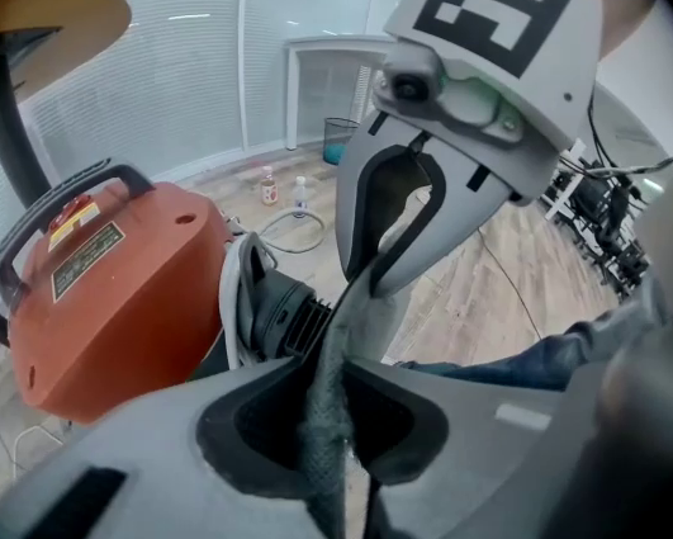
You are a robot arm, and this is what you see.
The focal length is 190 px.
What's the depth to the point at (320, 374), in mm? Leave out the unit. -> 92
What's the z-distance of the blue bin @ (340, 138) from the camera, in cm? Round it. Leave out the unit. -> 107
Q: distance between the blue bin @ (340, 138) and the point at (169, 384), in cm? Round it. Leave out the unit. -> 134
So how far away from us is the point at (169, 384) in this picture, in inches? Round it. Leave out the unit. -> 3
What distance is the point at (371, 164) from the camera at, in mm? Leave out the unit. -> 107
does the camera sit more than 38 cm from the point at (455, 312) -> yes
